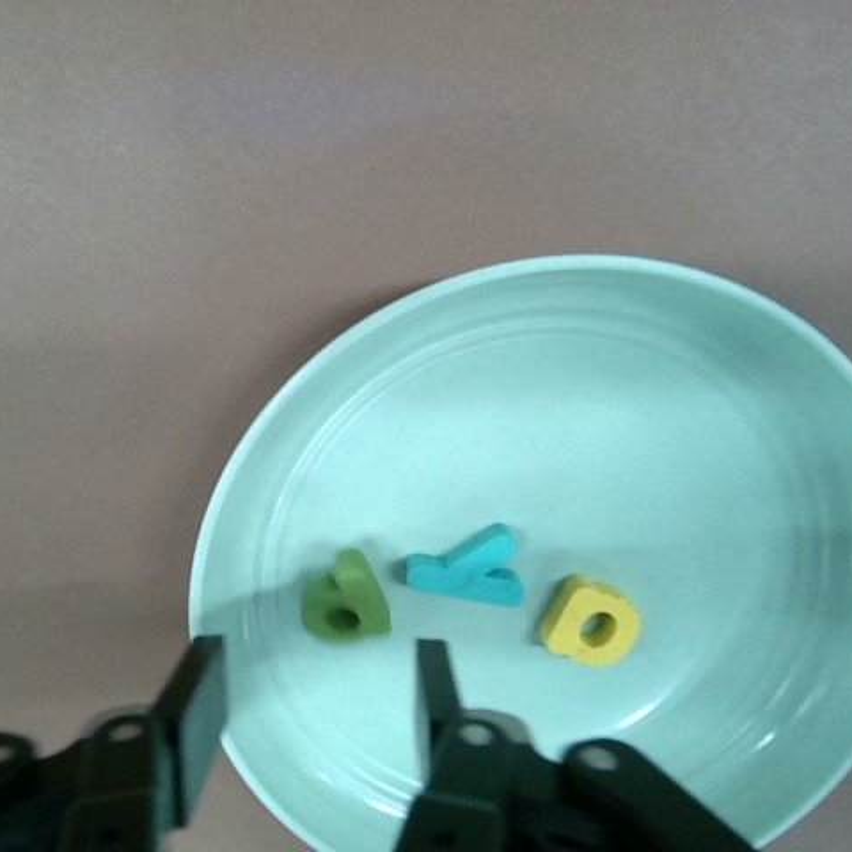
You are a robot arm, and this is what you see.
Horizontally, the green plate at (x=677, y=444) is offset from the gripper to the right.
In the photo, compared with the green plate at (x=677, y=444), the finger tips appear lower.
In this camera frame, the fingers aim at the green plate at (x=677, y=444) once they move up.
